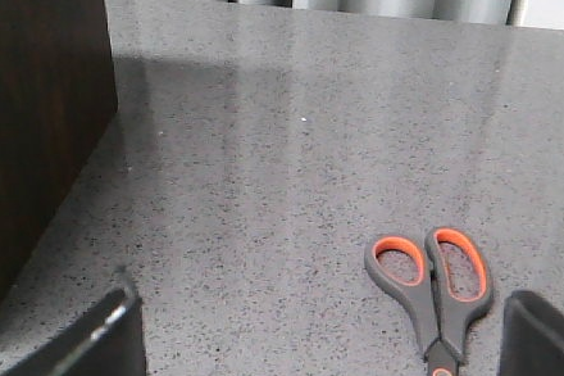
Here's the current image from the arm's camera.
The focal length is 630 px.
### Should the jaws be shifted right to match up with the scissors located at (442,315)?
yes

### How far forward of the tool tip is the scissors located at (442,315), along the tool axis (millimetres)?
206

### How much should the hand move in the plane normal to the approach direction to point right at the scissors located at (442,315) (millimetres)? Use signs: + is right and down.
[66, 138]

